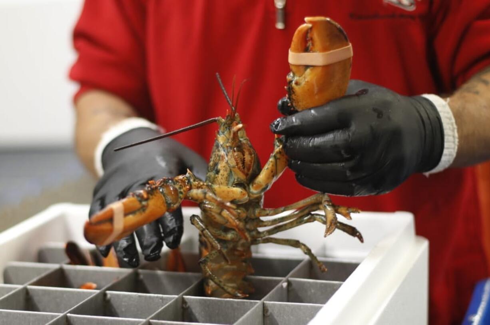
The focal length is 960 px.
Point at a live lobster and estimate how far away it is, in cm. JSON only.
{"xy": [243, 180], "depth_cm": 104.7}
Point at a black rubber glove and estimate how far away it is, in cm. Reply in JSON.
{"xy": [361, 140], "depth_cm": 101.6}
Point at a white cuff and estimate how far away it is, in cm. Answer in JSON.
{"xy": [447, 132], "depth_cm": 113.0}
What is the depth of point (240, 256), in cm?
108.3
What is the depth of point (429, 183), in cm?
135.4
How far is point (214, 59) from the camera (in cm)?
138.2
